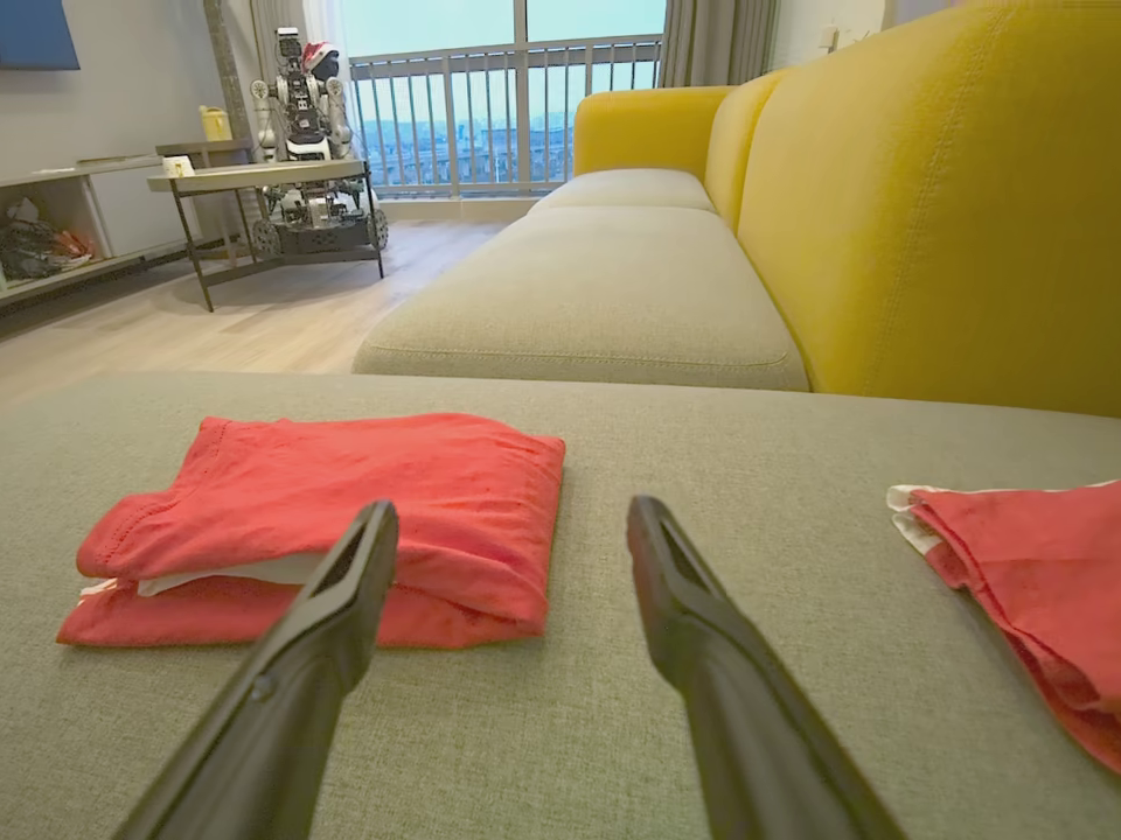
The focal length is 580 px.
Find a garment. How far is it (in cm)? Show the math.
Pixel: (265, 497)
Edge pixels: (93, 529), (552, 531)
Span in the image = √((552 − 93)² + (531 − 529)²) = 459 px
Physical span ≈ 20.6 cm
Depth = focal length × physical span / span in the image = 580 × 20.6 / 459 = 26.0 cm
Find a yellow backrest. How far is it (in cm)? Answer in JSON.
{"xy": [993, 235], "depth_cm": 46.8}
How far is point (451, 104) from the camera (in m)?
3.654
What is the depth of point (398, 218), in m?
3.849
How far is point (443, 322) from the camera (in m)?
0.726
